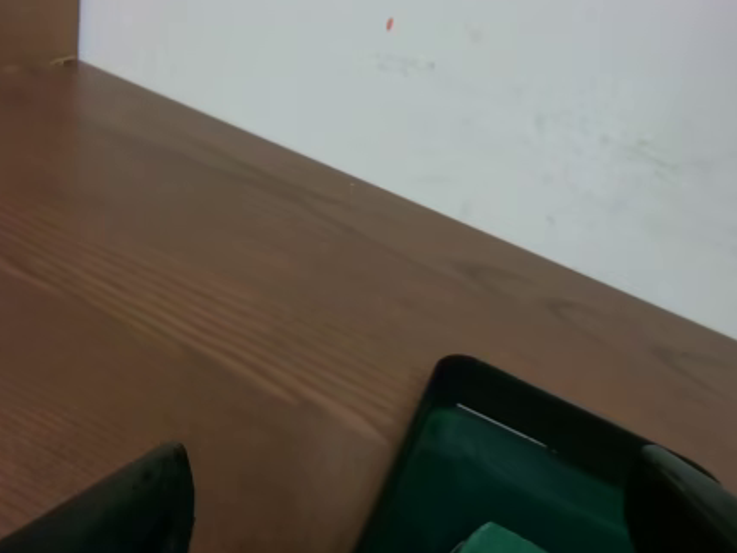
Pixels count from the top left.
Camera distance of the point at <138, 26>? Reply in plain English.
Estimated at 0.654 m.
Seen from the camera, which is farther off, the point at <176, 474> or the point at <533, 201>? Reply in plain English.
The point at <533, 201>, by depth.
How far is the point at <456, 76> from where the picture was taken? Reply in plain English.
Roughly 0.562 m from the viewpoint.
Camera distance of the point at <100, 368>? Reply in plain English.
Maybe 0.316 m.
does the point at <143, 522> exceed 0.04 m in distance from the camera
Yes
